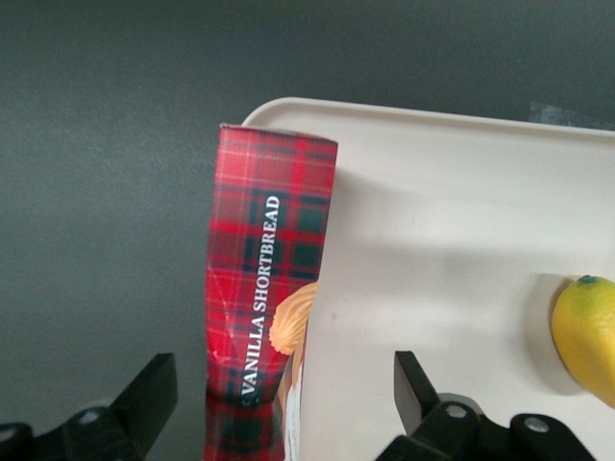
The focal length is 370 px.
How far from the red cookie box located at <265, 287> is the beige tray located at <462, 191>, in millimetres?
=> Somewhere around 164 mm.
Find the depth of the red cookie box located at <265, 287>. In millimetres, please.
=> Depth: 125 mm.
Find the distance between the beige tray located at <462, 191> and the camera. In millimetres, please.
=> Estimated at 236 mm.
How far away does the point at <138, 350> sit from the point where this was shot, in millimetres?
=> Roughly 233 mm.
Range to the point at <526, 147>, in millimetres?
=> Roughly 236 mm from the viewpoint.
Measure the straight-line distance from the point at <138, 350> to the point at <331, 438>. In millimetres, please.
=> About 136 mm, straight-line.
